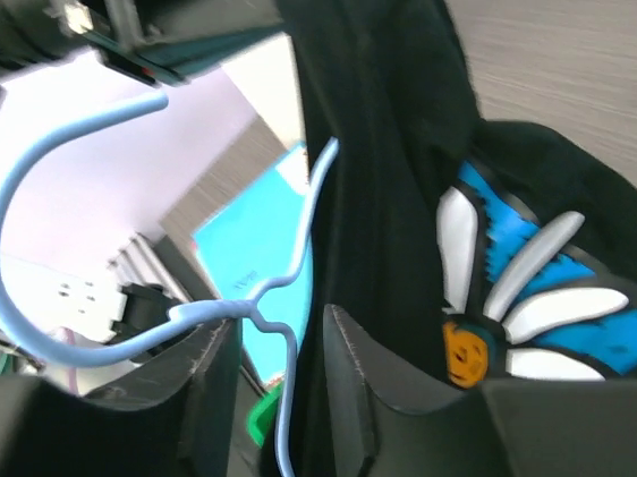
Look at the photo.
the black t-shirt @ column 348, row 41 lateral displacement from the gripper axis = 28 mm right
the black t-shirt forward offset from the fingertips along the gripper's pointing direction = 113 mm
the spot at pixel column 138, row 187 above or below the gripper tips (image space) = above
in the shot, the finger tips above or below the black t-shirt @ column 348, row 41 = below
